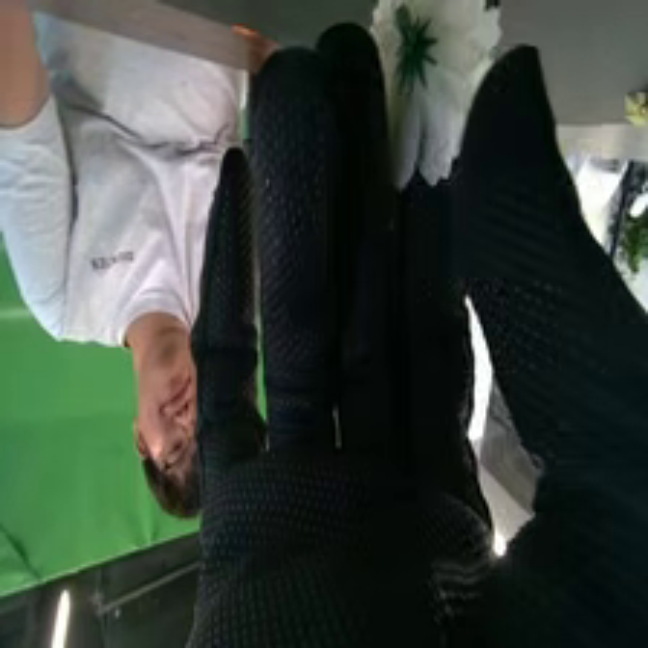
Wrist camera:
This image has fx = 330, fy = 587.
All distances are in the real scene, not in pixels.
[request] Distance, the point at (183,293) to the point at (125,383)?
[reply] In the real scene, the point at (183,293) and the point at (125,383) are separated by 24.2 inches, point to point.
[request] Say the depth of the point at (183,293).
[reply] The z-distance from the camera to the point at (183,293) is 27.1 inches.
[request] Give me the difference in range between the point at (189,571) and the point at (62,467), the first being farther.
[reply] The difference in camera distance, the point at (189,571) minus the point at (62,467), is 44.1 inches.
[request] How far away does the point at (56,510) sit from the point where this was shot?
[reply] The point at (56,510) has a depth from the camera of 42.4 inches.
[request] How distant is the point at (18,467) from the point at (56,510)?
[reply] The actual distance between the point at (56,510) and the point at (18,467) is close to 5.3 inches.
[request] Camera-to-point at (18,467) range?
[reply] The image puts the point at (18,467) at a depth of 39.6 inches.
[request] Can you tell how far the point at (47,551) is from the camera?
[reply] The camera is separated from the point at (47,551) by 42.8 inches.
